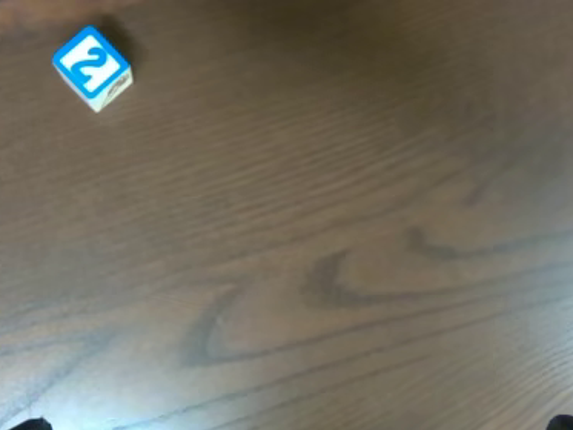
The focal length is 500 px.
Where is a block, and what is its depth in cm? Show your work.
Position in the image: (92, 66)
Edge pixels: (72, 86), (114, 50)
Size in pixels = sqrt((114 - 72)^2 + (86 - 50)^2) = 55 px
Real size: about 3.0 cm
Distance from the camera = focal length * real size / size in pixels = 500 * 3.0 / 55 = 27.3 cm
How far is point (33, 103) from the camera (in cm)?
28.9
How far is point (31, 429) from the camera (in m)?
0.089
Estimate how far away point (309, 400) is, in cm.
34.6
